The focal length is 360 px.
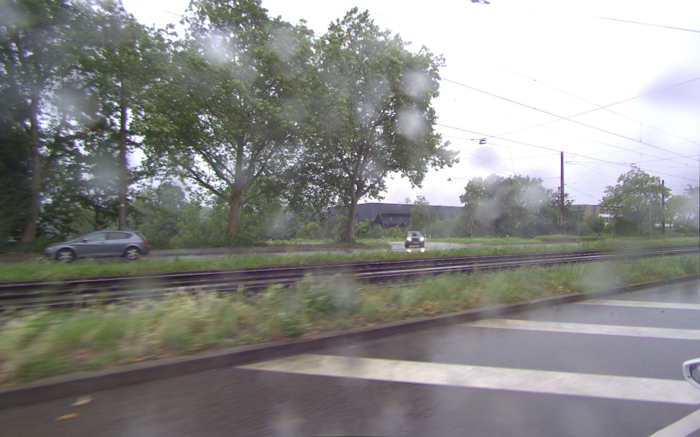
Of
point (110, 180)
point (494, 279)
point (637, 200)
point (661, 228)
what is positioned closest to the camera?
point (494, 279)

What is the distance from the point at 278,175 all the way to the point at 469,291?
2970 cm

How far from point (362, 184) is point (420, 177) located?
8196mm

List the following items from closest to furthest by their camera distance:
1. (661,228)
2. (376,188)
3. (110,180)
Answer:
(110,180) → (376,188) → (661,228)

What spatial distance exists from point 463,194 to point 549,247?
49.4m

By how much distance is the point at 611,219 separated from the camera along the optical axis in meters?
73.7

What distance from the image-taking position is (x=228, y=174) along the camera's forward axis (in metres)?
32.6

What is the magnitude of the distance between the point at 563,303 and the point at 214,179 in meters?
32.2

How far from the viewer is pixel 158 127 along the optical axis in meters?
18.3

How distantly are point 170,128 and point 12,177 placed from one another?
9.66 m

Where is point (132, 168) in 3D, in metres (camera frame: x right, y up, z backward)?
(-15.99, 3.66, -26.11)

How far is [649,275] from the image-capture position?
941 centimetres

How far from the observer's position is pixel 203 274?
10344 mm

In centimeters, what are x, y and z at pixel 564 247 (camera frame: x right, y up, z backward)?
(1324, -155, -2237)

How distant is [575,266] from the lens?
29.9 ft

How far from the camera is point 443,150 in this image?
28.8 m

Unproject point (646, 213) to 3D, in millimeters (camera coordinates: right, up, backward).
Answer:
(54006, 1379, -65891)

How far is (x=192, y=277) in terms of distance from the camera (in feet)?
32.7

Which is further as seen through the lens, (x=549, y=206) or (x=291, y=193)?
(x=549, y=206)

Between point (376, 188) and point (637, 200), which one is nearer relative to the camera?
point (376, 188)

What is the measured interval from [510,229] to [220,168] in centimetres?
5285

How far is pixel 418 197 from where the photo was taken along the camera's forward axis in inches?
2921

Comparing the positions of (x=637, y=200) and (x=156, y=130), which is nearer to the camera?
(x=156, y=130)
